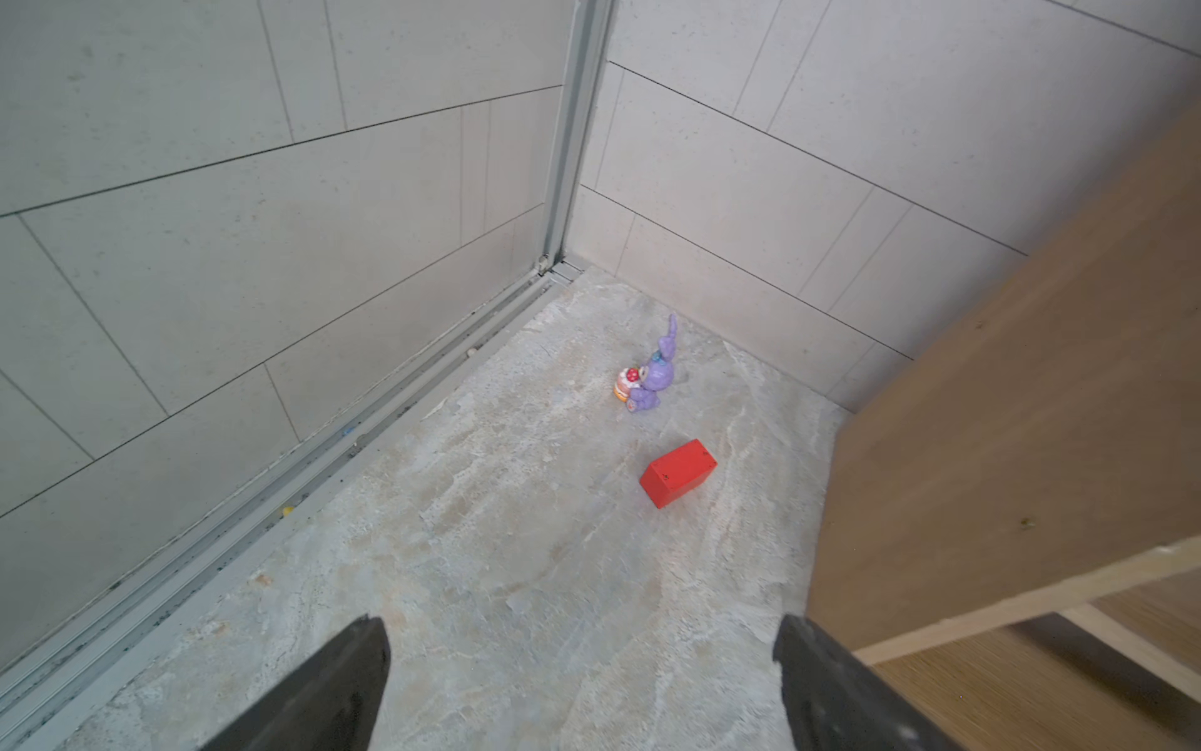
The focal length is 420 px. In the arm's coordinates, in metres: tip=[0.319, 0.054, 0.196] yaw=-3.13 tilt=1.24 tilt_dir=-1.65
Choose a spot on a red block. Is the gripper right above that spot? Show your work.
Red block: at (682, 467)
Going straight down, the gripper lands at: (498, 738)
Error right in the picture ≈ 0.121 m
Error up in the picture ≈ 0.163 m
Picture right, in the arm's axes = (cos(yaw), sin(yaw)) = (cos(-3.13), sin(-3.13)) = (-1.000, -0.012)
Picture up, in the arm's axes = (-sin(yaw), cos(yaw)) = (0.012, -1.000)
Move = error right × picture right + error up × picture up = 0.121 × (-1.000, -0.012) + 0.163 × (0.012, -1.000) = (-0.119, -0.164) m
Goal = tip + move = (0.319, 0.054) + (-0.119, -0.164) = (0.200, -0.110) m
Distance to move = √((-0.119)² + (-0.164)²) = 0.203 m
Lined up (within 0.02 m)? 0.203 ≥ 0.02, so no
